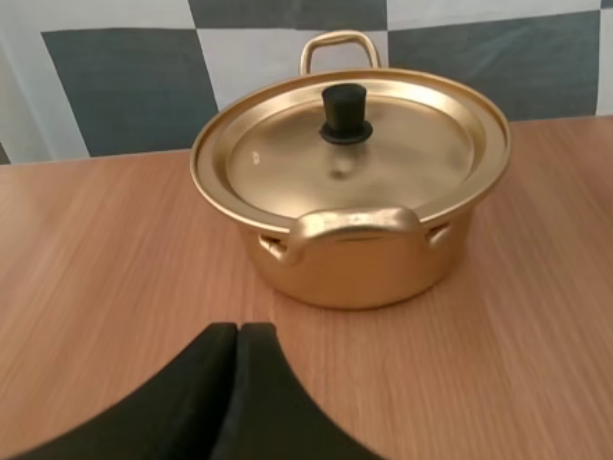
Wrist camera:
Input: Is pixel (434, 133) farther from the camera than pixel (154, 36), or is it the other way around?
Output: pixel (154, 36)
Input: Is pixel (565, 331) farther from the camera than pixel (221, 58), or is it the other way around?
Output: pixel (221, 58)
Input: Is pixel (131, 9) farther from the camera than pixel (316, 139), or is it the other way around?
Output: pixel (131, 9)
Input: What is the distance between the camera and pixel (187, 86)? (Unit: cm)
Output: 46.9 cm
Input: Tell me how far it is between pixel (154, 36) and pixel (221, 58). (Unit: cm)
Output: 6.0 cm
